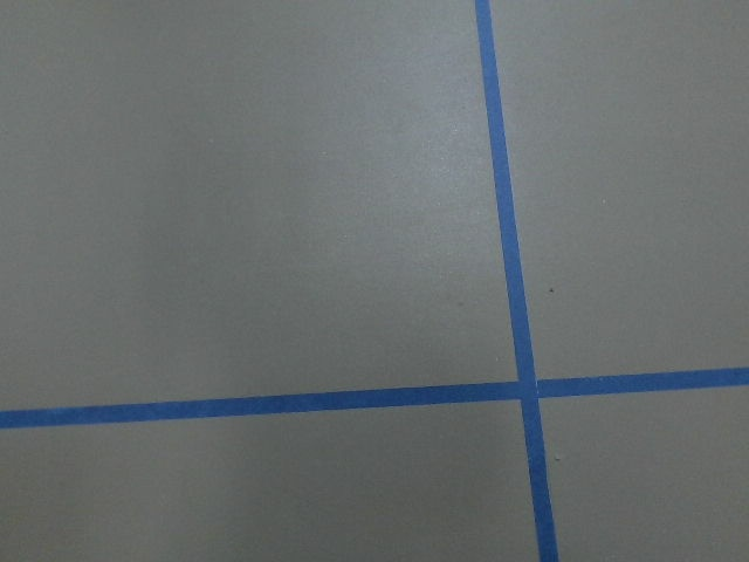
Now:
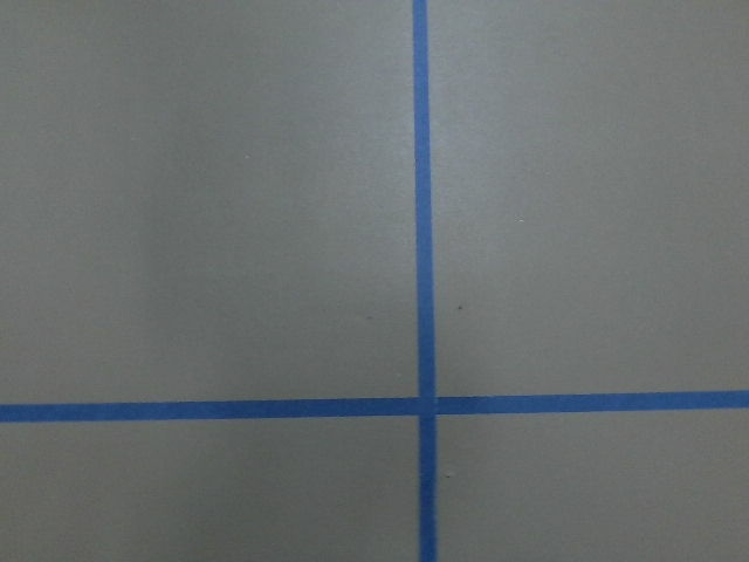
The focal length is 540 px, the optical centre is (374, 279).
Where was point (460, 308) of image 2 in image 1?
[551, 290]
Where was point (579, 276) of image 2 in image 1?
[668, 252]
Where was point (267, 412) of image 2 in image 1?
[367, 404]
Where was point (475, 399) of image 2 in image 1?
[576, 380]
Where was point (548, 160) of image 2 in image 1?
[624, 140]
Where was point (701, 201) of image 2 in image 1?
out of view
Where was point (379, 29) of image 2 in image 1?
[444, 23]
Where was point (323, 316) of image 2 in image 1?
[414, 305]
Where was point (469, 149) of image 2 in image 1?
[544, 133]
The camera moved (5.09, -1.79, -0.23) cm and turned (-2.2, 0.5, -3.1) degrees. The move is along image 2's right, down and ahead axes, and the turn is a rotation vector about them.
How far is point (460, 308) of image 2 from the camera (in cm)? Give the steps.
Match in image 1: (551, 290)
Lens distortion: small
Corrected for the turn = (551, 290) rotated by (2.2, -0.5, 3.1) degrees = (545, 279)
Shift in x = 545 - 460 = 85 px
Pixels from centre = 545 - 374 = 171 px
Depth = (focal length * move right - pixels from centre * move ahead) / shift = (540 * 5.09 - 171 * (-0.23)) / 85 = (2748.6 - (-39.33)) / 85 = 2787.93 / 85 = 32.8 cm
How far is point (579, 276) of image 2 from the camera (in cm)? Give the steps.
Match in image 1: (668, 252)
Lens distortion: small
Corrected for the turn = (668, 252) rotated by (2.2, -0.5, 3.1) degrees = (664, 247)
Shift in x = 664 - 579 = 85 px
Pixels from centre = 664 - 374 = 290 px
Depth = (focal length * move right - pixels from centre * move ahead) / shift = (540 * 5.09 - 290 * (-0.23)) / 85 = (2748.6 - (-66.7)) / 85 = 2815.3 / 85 = 33.1 cm
